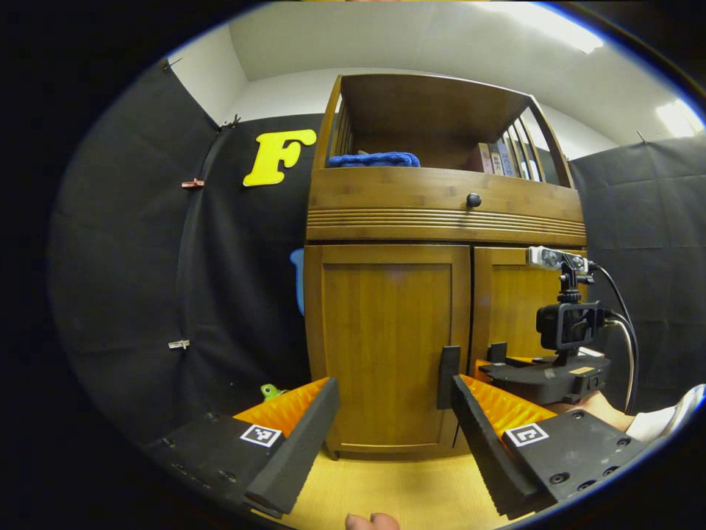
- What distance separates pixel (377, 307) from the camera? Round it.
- It's roughly 38 centimeters from the lens.
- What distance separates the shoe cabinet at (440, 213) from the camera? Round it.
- It's roughly 37 centimeters from the lens.
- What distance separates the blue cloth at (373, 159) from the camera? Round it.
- It's roughly 44 centimeters from the lens.
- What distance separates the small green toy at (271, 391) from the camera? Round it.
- It's roughly 51 centimeters from the lens.
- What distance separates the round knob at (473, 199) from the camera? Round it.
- It's roughly 34 centimeters from the lens.
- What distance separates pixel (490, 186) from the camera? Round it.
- It's roughly 36 centimeters from the lens.
